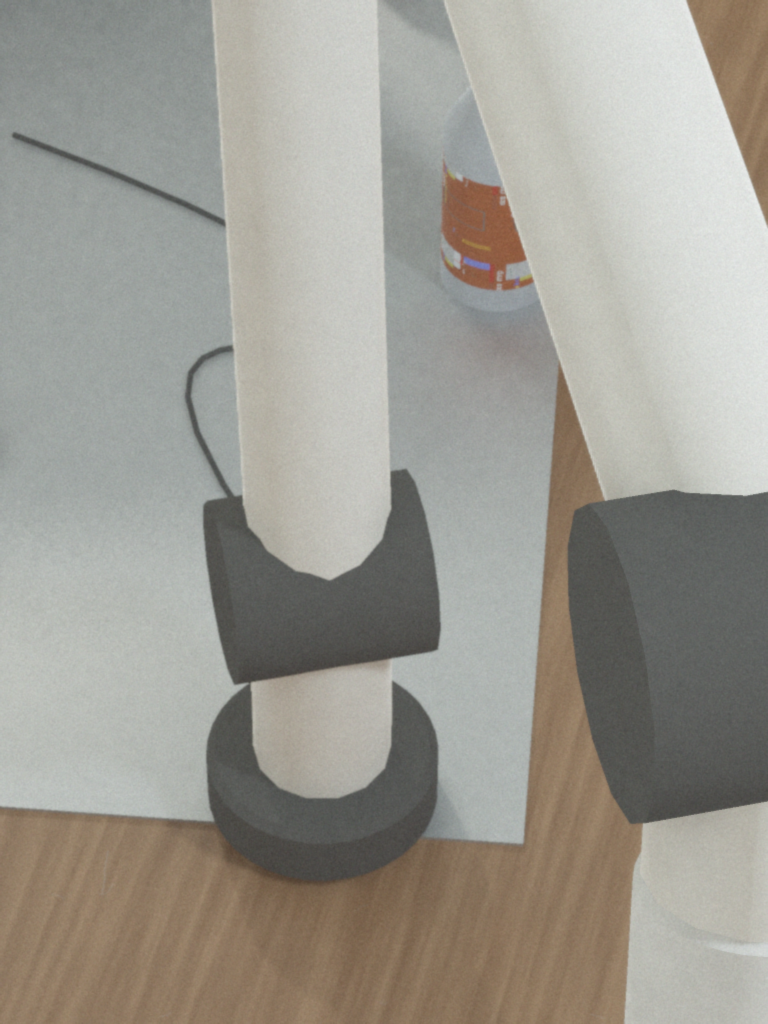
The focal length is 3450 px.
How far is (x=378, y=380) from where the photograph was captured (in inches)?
54.44

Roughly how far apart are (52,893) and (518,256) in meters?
0.435

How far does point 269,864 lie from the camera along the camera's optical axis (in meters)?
1.537

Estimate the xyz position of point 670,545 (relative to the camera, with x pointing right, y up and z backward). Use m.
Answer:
(0.068, -0.008, -0.814)

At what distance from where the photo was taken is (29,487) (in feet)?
5.596

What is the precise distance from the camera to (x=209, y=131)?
6.198ft

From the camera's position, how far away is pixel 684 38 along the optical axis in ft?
2.946

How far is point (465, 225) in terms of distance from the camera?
5.765ft

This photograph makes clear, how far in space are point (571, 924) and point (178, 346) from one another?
0.409 metres

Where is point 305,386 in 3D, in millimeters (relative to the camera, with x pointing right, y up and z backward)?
(-31, 50, -1364)

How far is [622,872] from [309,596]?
0.223m

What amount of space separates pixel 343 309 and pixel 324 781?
26.5 centimetres

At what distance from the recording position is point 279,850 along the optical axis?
1.527 m

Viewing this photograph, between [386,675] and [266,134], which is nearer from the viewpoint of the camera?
[266,134]

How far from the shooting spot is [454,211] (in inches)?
69.21

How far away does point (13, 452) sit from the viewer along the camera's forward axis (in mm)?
1722

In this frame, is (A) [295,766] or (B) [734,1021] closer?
(B) [734,1021]

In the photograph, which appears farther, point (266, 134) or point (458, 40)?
point (266, 134)

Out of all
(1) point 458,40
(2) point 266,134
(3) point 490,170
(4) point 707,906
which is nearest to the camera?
(4) point 707,906

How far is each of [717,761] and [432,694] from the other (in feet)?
2.645

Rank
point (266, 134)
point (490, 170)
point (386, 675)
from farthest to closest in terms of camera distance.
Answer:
point (490, 170) > point (386, 675) > point (266, 134)

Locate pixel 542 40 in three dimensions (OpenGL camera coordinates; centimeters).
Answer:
(4.1, 12.2, -89.0)

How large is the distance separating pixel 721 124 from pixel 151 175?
99.9 centimetres
